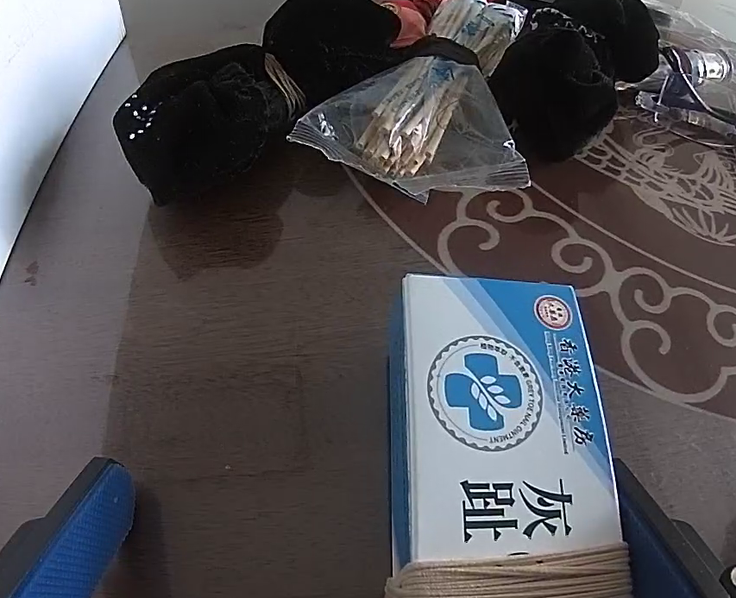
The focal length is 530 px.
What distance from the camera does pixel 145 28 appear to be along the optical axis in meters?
0.267

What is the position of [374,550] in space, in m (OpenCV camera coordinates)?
(0.002, 0.054, 0.106)

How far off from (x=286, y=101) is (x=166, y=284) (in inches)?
2.98

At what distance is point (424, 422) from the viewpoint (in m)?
0.096

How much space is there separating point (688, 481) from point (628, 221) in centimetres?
9.3

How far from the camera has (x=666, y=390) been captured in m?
0.130

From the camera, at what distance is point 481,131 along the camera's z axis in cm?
16.1

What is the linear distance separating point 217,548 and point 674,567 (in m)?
0.092

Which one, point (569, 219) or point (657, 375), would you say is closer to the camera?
point (657, 375)

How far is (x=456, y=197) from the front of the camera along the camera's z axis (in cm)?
17.3

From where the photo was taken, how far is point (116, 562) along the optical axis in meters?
0.101

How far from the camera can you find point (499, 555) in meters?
0.082

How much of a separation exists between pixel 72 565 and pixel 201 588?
3.3 centimetres

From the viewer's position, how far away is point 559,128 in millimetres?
171

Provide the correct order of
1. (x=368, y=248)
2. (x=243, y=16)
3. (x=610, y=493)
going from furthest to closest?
(x=243, y=16) > (x=368, y=248) > (x=610, y=493)

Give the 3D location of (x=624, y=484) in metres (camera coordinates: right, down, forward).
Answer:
(0.051, 0.037, 0.093)

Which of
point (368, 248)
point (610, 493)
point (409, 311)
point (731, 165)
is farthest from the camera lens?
point (731, 165)

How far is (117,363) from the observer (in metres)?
0.133

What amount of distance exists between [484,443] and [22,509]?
112mm

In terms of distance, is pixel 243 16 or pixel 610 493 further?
pixel 243 16

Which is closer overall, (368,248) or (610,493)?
(610,493)

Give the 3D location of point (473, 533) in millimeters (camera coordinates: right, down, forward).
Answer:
(18, 40, 84)

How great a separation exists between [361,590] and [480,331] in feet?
0.198
